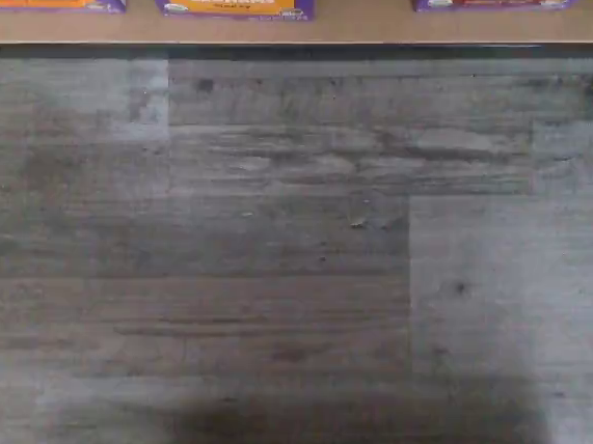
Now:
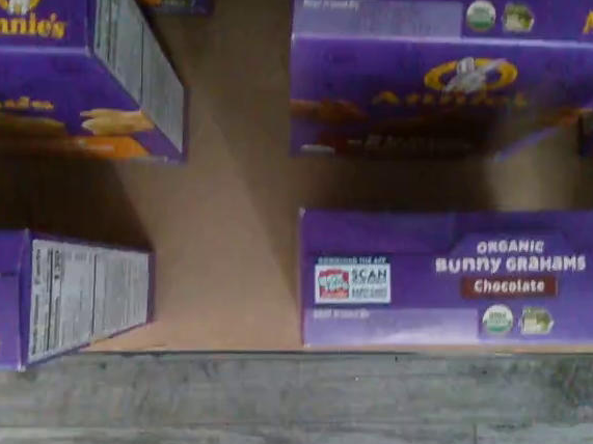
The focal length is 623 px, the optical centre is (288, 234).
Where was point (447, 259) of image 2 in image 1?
out of view
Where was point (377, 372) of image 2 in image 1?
[460, 85]
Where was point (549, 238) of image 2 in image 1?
out of view
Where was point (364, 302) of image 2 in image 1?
out of view
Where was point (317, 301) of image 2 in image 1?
out of view
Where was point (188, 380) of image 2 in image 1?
[321, 92]
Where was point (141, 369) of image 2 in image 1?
[287, 84]
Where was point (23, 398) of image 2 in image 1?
[202, 104]
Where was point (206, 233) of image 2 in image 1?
out of view
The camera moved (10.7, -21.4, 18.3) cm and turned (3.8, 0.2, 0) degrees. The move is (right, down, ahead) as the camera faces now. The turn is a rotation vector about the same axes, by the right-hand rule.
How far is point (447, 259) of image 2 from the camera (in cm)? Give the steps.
Match in image 1: out of view, so can't triangulate
Estimated depth ~ 20.3 cm
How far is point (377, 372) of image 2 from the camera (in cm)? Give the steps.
Match in image 1: (460, 85)
Lens distortion: small
Corrected for the turn = (460, 85) rotated by (-3.8, -0.2, 0) degrees = (455, 128)
Disparity in y = 128 - 372 = -244 px
Pixels from centre = 128 - 234 = -106 px
Depth = (focal length * move down - pixels from centre * move ahead) / disparity = (623 * (-21.4) - (-106) * 18.3) / (-244) = (-13332.2 - (-1939.8)) / (-244) = -11392.4 / (-244) = 46.7 cm
